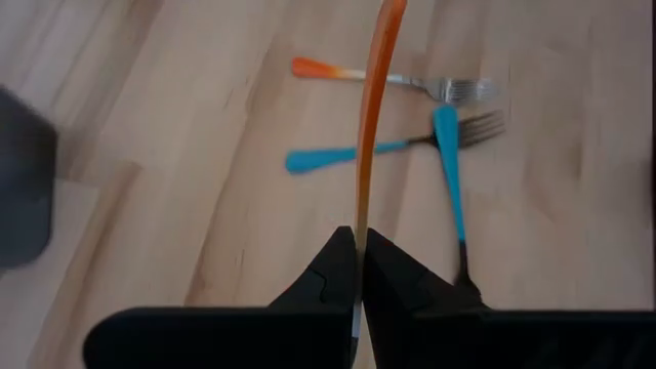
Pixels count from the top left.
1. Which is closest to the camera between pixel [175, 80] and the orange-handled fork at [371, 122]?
orange-handled fork at [371, 122]
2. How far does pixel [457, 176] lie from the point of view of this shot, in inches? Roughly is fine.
10
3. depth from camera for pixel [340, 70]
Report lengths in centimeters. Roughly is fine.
29
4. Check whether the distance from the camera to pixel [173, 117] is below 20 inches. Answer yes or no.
yes
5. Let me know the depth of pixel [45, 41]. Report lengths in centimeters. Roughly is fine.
29
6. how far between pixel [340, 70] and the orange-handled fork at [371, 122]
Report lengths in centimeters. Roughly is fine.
23
